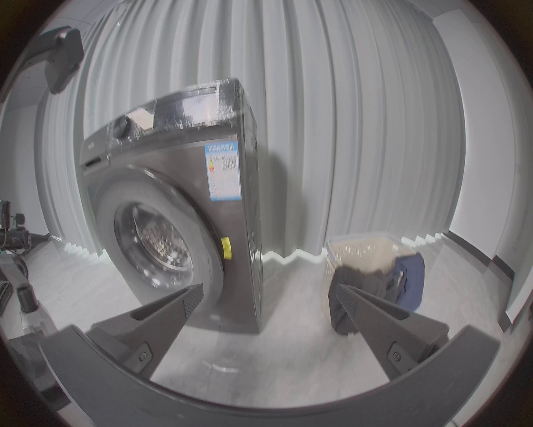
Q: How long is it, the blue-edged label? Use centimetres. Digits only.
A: 11.6
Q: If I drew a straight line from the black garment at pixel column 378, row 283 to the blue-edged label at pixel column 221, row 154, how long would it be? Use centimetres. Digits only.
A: 55.9
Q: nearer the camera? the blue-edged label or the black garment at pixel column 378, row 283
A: blue-edged label
